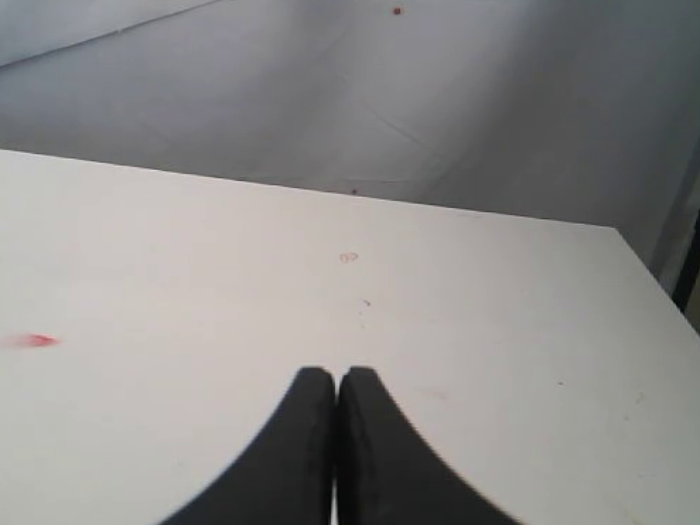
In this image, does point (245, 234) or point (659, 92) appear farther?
point (659, 92)

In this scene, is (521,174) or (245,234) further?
(521,174)

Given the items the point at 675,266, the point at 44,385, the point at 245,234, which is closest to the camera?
the point at 44,385

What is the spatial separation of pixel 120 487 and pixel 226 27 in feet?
2.284

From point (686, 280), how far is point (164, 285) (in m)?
0.796

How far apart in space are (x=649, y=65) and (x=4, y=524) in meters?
0.929

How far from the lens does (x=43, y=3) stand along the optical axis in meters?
0.875

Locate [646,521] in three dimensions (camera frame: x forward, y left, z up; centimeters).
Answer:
(38.5, -16.0, -13.9)

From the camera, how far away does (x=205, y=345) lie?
18.05 inches

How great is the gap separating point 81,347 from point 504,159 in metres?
0.718

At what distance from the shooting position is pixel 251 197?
66.4 centimetres

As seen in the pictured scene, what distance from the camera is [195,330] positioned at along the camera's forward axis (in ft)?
1.543

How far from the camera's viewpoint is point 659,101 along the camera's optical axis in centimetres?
97.7

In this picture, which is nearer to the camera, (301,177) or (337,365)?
(337,365)

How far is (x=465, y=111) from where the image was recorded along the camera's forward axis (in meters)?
0.969

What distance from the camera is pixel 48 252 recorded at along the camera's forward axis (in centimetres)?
52.6

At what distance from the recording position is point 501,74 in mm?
949

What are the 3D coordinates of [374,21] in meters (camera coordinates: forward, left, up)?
(0.913, -0.031, 0.314)

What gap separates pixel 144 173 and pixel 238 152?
31.8cm

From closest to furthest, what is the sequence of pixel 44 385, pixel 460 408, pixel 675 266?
1. pixel 44 385
2. pixel 460 408
3. pixel 675 266

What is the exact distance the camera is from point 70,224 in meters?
0.566

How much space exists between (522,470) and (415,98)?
2.137 feet

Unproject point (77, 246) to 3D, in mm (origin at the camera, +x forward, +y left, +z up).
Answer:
(538, 213, 12)
